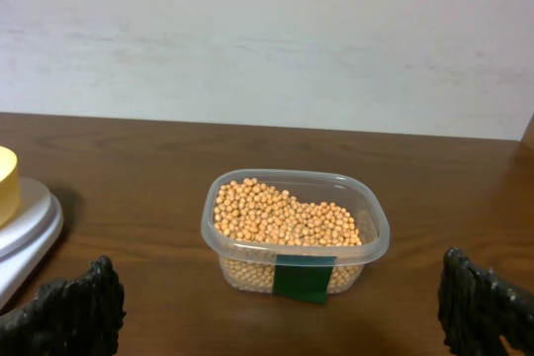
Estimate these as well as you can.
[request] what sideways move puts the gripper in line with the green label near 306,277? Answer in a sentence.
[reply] With respect to the gripper tips, the lateral displacement of the green label near 306,277 is 2.6 centimetres to the right.
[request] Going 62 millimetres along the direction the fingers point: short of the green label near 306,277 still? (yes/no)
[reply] yes
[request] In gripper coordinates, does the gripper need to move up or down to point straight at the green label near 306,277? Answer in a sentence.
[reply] In the end effector's frame, pointing straight at the green label near 306,277 requires the gripper to move down.
